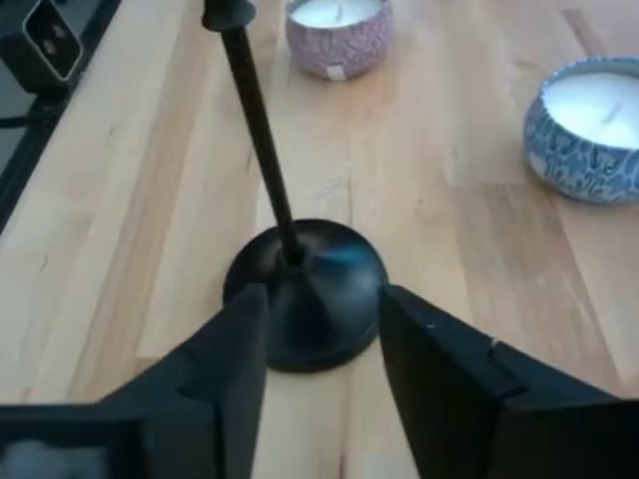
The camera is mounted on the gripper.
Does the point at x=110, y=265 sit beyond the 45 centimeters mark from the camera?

No.

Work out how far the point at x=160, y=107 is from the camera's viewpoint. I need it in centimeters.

The range from the camera to the point at x=160, y=107 is 28.4 centimeters.

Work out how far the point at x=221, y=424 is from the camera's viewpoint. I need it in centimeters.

The depth of the point at x=221, y=424 is 6.0 centimeters.

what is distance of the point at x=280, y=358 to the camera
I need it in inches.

The distance between the lens and the point at x=280, y=358 is 6.9 inches.

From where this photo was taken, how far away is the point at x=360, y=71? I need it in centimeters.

The point at x=360, y=71 appears at a camera distance of 27.1 centimeters.

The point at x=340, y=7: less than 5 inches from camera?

No.

